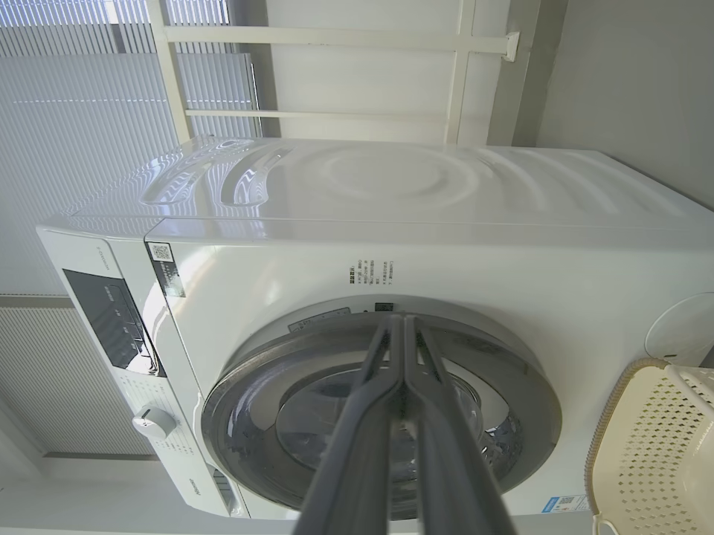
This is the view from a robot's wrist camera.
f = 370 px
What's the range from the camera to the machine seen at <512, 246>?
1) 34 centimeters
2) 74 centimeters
1)
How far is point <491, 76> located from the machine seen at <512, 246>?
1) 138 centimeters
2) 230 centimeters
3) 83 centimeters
3)
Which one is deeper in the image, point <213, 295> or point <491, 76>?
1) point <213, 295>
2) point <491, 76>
2)
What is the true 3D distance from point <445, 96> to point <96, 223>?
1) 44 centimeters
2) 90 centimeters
2)
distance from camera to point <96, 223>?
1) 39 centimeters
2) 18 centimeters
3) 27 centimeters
1)
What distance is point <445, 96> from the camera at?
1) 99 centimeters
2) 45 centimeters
1)
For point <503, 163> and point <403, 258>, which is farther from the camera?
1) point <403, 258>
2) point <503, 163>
2)
